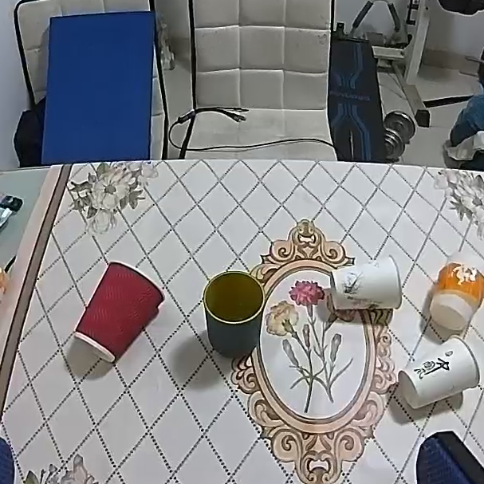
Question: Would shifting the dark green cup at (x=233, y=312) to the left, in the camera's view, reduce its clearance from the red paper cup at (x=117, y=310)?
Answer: yes

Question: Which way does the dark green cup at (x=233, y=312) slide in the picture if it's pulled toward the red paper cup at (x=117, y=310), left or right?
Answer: left

